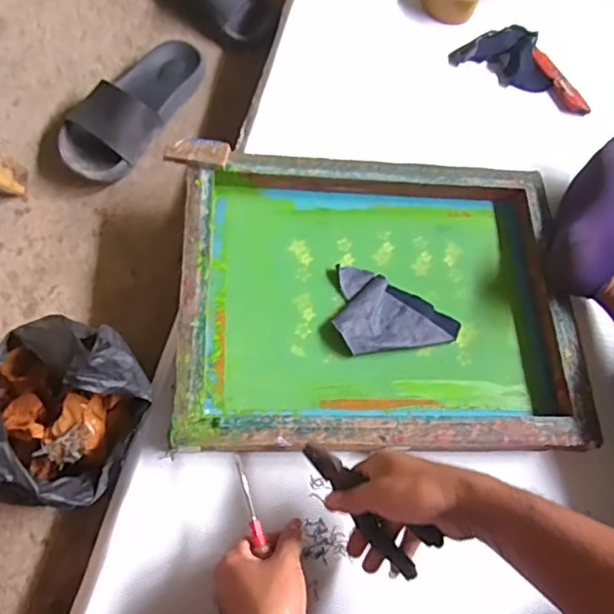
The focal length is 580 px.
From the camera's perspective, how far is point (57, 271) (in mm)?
732

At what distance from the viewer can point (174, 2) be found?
0.888 meters

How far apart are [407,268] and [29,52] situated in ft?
2.109

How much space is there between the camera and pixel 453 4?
0.838 m

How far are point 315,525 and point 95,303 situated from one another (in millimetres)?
378

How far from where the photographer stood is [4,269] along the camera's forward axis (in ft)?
2.384

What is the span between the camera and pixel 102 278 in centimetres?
73.3

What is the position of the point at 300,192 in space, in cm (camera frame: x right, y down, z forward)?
(-0.8, -14.6, 73.2)

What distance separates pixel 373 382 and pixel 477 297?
0.175 m

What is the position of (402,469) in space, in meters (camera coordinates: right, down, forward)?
(0.079, 0.134, 0.477)

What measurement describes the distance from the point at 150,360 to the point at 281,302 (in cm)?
16.9

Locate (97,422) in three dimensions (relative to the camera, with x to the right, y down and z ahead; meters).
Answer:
(-0.210, 0.116, 0.576)

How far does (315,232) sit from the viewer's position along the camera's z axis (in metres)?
0.714

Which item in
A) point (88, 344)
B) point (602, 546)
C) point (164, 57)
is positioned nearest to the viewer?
point (602, 546)

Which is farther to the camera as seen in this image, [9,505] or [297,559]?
[9,505]

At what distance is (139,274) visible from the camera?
735mm

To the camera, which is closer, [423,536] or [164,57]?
[423,536]

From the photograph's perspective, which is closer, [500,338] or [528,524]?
[528,524]

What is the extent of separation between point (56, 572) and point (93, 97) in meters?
0.580

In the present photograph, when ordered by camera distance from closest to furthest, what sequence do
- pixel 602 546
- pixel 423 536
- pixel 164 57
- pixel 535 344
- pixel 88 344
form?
pixel 602 546
pixel 423 536
pixel 88 344
pixel 535 344
pixel 164 57

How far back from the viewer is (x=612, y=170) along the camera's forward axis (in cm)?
68.4

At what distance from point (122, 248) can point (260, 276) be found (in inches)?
7.85

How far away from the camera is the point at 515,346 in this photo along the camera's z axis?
685 mm
